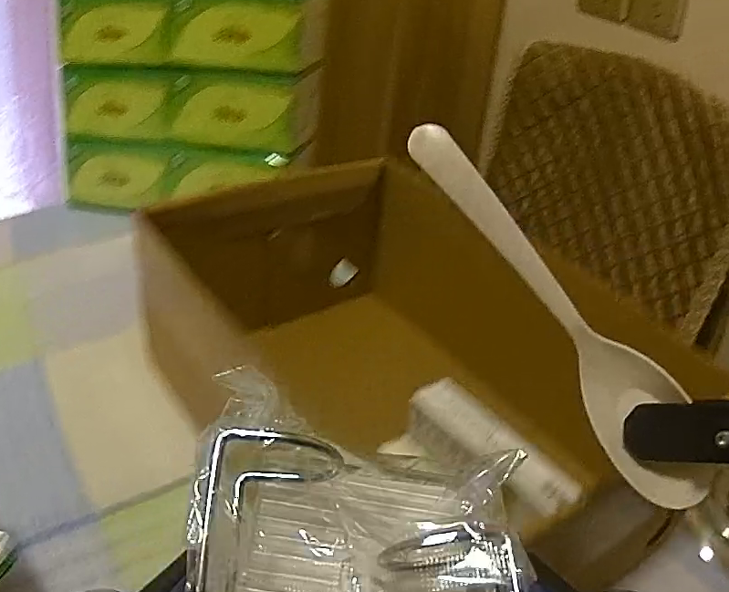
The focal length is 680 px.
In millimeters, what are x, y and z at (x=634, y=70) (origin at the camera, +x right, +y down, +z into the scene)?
(346, -303, 806)

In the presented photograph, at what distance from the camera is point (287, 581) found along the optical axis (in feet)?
0.420

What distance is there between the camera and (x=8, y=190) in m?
1.450

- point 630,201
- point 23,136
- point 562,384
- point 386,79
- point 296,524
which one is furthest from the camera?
point 23,136

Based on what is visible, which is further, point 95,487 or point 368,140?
point 368,140

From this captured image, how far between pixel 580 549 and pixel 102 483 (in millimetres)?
290

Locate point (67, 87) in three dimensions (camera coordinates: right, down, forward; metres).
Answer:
(-0.311, -0.231, 0.653)

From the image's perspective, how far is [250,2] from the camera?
583 mm

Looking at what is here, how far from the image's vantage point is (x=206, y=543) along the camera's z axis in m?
0.130

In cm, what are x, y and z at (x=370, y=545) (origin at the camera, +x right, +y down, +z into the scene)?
(0.1, 5.2, 13.6)

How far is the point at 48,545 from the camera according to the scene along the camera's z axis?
1.144 ft

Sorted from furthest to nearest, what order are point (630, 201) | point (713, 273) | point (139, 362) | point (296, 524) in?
point (630, 201)
point (713, 273)
point (139, 362)
point (296, 524)

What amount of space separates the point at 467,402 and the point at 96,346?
300mm

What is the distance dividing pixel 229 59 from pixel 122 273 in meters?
0.225

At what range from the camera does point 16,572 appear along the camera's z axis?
12.94 inches

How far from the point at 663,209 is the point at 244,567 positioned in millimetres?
792

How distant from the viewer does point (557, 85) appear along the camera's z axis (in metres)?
0.897

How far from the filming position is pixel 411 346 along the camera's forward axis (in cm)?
55.2

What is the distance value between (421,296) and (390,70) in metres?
0.504

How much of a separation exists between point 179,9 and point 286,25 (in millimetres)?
108

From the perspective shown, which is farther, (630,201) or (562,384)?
(630,201)

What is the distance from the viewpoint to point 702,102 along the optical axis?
73.4 cm

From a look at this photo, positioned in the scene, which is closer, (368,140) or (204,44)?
(204,44)
